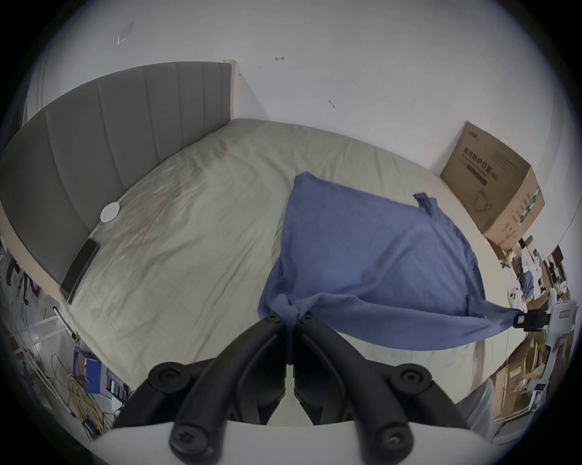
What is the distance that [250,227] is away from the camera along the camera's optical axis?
31.2 cm

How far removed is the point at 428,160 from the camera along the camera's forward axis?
87.4 centimetres

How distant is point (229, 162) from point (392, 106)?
955 mm

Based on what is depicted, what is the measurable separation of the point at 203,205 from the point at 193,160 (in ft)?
0.81

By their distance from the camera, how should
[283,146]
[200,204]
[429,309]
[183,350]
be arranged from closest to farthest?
[183,350], [429,309], [200,204], [283,146]

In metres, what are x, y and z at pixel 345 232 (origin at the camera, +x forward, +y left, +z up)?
(0.330, -0.107, 0.002)

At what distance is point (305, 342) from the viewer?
0.07 metres

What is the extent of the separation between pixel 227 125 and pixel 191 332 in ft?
3.14

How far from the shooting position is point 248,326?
20.0 centimetres

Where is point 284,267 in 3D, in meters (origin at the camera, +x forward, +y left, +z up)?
(0.259, 0.010, -0.052)

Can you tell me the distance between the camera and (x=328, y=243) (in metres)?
0.30

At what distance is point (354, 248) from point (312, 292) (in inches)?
4.85

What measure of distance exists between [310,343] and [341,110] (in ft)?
3.56

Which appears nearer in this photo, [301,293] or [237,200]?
[301,293]

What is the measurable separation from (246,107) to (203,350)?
114.9cm

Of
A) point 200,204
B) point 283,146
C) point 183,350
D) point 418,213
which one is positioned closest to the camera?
point 183,350

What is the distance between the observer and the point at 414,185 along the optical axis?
23.73 inches

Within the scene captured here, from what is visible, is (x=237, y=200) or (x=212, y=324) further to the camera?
(x=237, y=200)

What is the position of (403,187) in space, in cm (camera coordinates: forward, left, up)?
(55.2, -42.4, 17.3)

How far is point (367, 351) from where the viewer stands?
186 millimetres

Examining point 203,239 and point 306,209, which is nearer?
point 203,239

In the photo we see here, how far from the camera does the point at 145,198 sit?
32.5 centimetres

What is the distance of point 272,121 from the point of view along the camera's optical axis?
0.87 m
